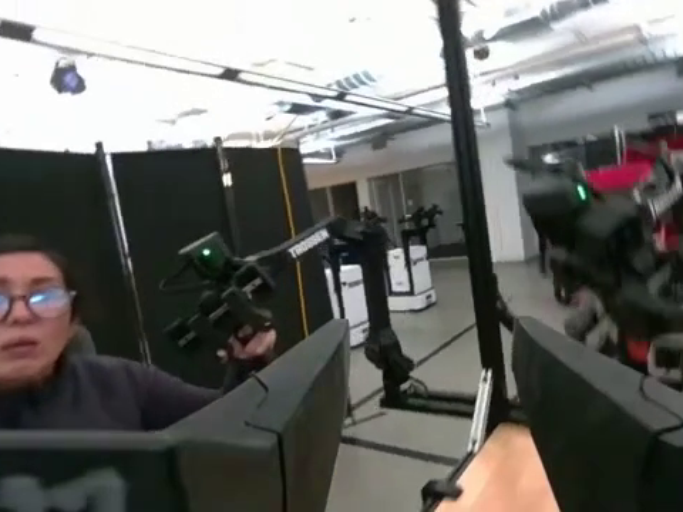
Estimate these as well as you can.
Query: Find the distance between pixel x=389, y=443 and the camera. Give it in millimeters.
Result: 2446 mm
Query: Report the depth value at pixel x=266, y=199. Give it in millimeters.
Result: 2512 mm
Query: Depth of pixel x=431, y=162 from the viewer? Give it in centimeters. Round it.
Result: 523 cm
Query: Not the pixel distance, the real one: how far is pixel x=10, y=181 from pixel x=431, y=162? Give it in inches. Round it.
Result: 163 in
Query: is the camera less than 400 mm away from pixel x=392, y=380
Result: no
